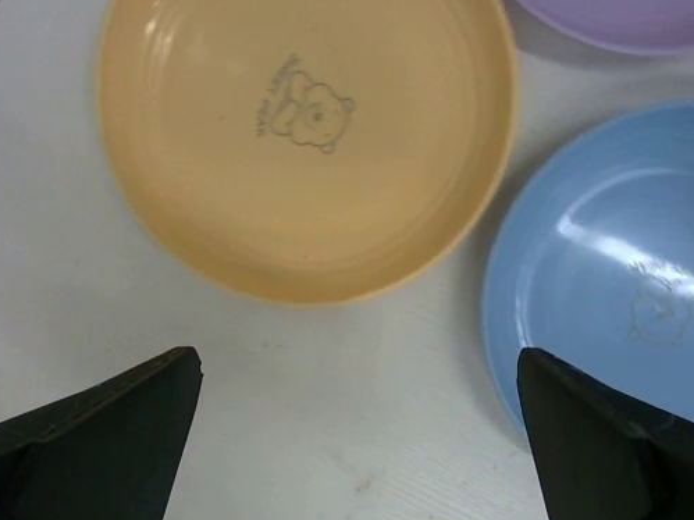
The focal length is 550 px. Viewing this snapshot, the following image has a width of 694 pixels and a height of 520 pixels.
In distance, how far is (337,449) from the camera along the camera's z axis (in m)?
0.296

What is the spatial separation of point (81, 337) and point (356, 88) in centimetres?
19.8

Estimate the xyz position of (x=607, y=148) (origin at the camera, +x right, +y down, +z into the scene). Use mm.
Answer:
(126, -54, 258)

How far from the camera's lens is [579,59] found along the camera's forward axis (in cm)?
27.3

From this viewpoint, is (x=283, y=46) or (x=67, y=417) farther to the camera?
(x=283, y=46)

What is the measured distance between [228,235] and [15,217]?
0.115m

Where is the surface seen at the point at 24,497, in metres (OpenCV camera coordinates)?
(-0.044, 0.033, 0.075)

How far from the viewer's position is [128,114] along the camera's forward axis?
10.86 inches

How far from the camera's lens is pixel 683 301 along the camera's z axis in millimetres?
275

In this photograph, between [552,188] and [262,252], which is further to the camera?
[262,252]

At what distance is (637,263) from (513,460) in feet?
0.413

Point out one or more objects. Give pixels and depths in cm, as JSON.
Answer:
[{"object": "blue plate", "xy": [668, 275], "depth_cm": 27.5}]

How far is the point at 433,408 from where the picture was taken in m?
0.290

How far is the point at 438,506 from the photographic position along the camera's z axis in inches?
11.55

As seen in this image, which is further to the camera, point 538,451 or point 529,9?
point 529,9

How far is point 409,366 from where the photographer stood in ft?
0.950

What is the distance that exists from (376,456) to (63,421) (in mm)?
228

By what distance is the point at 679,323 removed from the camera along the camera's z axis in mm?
275
